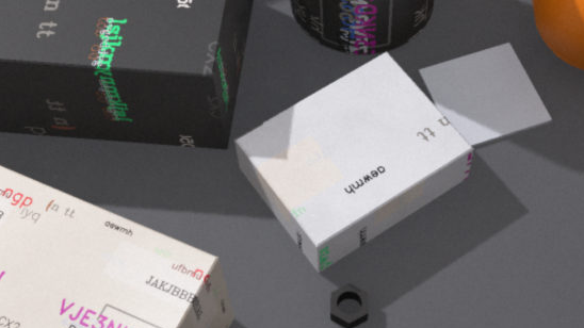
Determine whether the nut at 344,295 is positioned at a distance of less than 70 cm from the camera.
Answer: Yes.
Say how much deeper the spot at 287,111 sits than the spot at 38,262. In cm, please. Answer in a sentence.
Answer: The distance from the camera to the spot at 287,111 exceeds that to the spot at 38,262 by 7.1 cm.
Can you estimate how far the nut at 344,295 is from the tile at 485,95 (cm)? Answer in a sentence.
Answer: Taking depth into account, the tile at 485,95 and the nut at 344,295 are 12.6 cm apart.
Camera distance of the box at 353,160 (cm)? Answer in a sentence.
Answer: Along the camera's viewing axis, the box at 353,160 is 44.9 cm out.
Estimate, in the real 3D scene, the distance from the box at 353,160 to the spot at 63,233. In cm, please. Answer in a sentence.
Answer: The distance of the box at 353,160 from the spot at 63,233 is about 12.8 cm.
